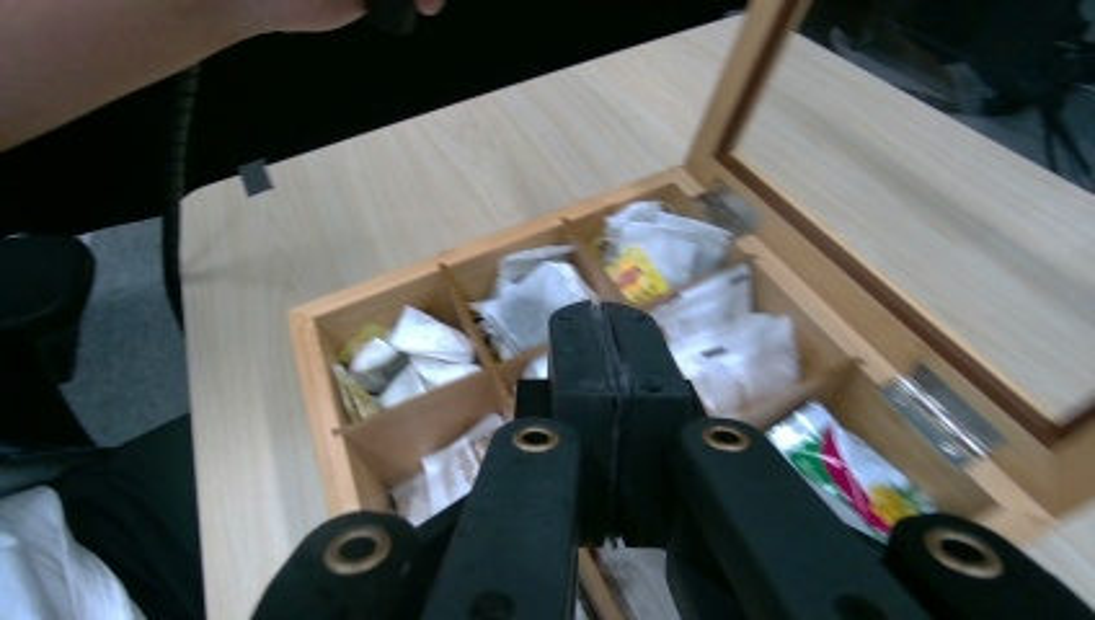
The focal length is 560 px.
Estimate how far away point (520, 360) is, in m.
0.250
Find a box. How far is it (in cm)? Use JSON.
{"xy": [990, 443], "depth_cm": 20.6}
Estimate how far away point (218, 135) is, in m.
0.971
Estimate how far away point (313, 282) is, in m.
0.391
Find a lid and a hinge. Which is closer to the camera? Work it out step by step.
Lid: at (956, 228), depth ≈ 38.0 cm
Hinge: at (923, 396), depth ≈ 22.2 cm
Compare the depths: 22.2 < 38.0
Closer: hinge
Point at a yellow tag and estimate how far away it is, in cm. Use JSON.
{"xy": [636, 277], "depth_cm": 29.0}
